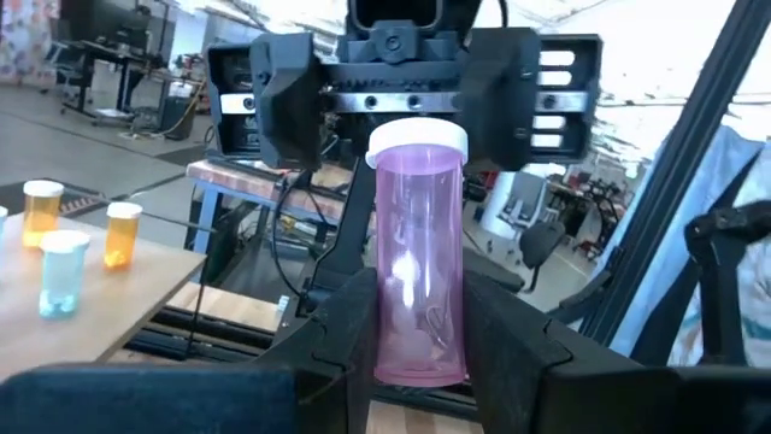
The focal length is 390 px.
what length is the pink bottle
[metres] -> 0.068
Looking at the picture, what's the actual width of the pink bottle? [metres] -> 0.021
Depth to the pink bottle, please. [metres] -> 0.103
